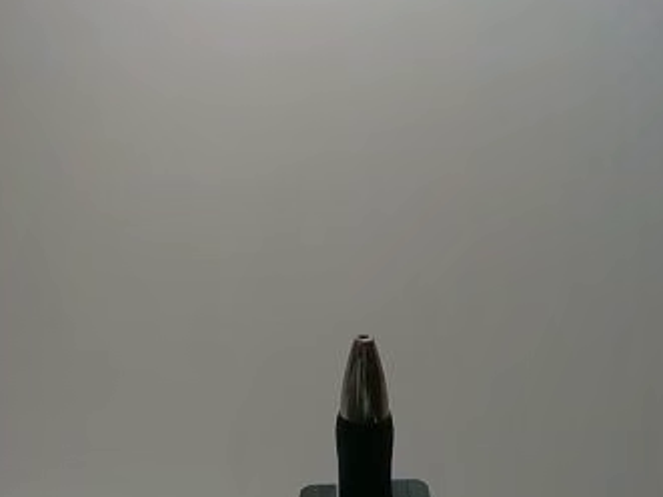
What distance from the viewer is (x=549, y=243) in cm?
49.9

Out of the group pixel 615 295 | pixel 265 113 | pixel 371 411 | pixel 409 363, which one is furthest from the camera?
pixel 265 113

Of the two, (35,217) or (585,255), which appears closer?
(585,255)

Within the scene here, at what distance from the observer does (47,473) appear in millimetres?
681

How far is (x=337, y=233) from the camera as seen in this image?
0.569 meters

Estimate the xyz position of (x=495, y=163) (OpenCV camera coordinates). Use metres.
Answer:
(0.108, -0.056, 0.518)

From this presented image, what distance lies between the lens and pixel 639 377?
46.8cm

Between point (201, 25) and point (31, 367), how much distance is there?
33.1cm

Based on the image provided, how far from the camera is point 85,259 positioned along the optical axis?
26.55 inches

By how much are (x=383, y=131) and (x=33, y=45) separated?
1.179 feet

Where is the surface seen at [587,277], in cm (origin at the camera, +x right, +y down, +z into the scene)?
(15.9, 1.8, 48.6)

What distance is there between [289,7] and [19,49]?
283 millimetres

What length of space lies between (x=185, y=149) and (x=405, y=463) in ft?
0.978

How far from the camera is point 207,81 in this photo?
2.059 feet

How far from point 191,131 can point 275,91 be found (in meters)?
0.081

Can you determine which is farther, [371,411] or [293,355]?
[293,355]

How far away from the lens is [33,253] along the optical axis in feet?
2.307

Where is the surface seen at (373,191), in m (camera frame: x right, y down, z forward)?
(0.030, -0.040, 0.558)

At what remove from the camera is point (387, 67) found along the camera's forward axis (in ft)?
1.832

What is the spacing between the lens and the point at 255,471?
59.0cm

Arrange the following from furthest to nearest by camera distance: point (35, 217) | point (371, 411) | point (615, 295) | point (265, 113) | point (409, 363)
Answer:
1. point (35, 217)
2. point (265, 113)
3. point (409, 363)
4. point (615, 295)
5. point (371, 411)

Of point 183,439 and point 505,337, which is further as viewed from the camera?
point 183,439

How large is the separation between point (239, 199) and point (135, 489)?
25.2cm
